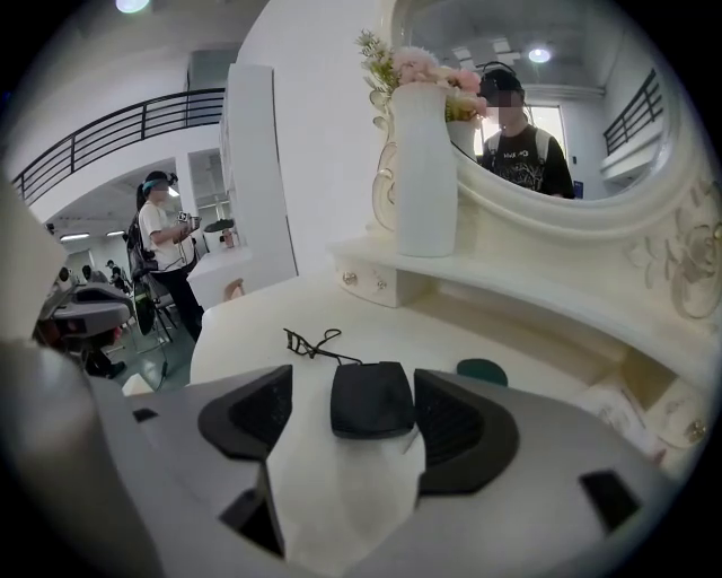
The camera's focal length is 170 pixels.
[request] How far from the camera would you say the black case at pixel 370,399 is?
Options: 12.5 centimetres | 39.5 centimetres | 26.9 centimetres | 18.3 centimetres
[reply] 12.5 centimetres
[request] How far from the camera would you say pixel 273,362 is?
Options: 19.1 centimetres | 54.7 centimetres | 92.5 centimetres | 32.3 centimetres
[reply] 19.1 centimetres
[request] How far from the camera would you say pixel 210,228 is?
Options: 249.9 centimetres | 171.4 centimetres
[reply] 171.4 centimetres
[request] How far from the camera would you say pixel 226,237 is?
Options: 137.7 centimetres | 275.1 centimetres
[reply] 137.7 centimetres
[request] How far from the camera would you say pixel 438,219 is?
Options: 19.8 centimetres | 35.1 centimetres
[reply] 19.8 centimetres
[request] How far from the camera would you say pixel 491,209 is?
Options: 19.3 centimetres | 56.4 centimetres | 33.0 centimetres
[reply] 19.3 centimetres
